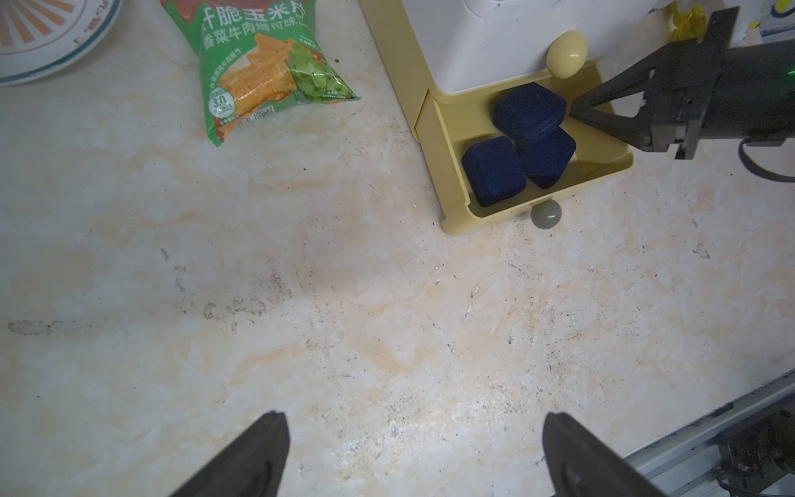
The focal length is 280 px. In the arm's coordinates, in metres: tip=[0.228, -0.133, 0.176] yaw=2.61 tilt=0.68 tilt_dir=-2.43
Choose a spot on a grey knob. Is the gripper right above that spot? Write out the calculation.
Grey knob: at (545, 213)
Where the gripper would land: (360, 354)
Gap right in the image ≈ 0.172 m
Gap up in the image ≈ 0.124 m
Image right, in the arm's axes = (cos(yaw), sin(yaw)) = (cos(2.61), sin(2.61)) = (-0.862, 0.507)
Image up, in the arm's axes = (-sin(yaw), cos(yaw)) = (-0.507, -0.862)
Move = gap right × image right + gap up × image up = 0.172 × (-0.862, 0.507) + 0.124 × (-0.507, -0.862) = (-0.211, -0.020) m
New position = tip + move = (0.228, -0.133) + (-0.211, -0.020) = (0.017, -0.153) m
Length of the move = √((-0.211)² + (-0.020)²) = 0.212 m
Lined up (within 0.02 m)? 0.212 ≥ 0.02, so no
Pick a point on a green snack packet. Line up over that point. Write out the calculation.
Green snack packet: at (266, 69)
Where the gripper would land: (360, 354)
Gap right in the image ≈ -0.082 m
Gap up in the image ≈ 0.209 m
Image right, in the arm's axes = (cos(yaw), sin(yaw)) = (cos(2.61), sin(2.61)) = (-0.862, 0.507)
Image up, in the arm's axes = (-sin(yaw), cos(yaw)) = (-0.507, -0.862)
Move = gap right × image right + gap up × image up = -0.082 × (-0.862, 0.507) + 0.209 × (-0.507, -0.862) = (-0.035, -0.222) m
New position = tip + move = (0.228, -0.133) + (-0.035, -0.222) = (0.193, -0.355) m
Length of the move = √((-0.035)² + (-0.222)²) = 0.225 m
Lined up before moving (within 0.02 m)? 0.225 ≥ 0.02, so no
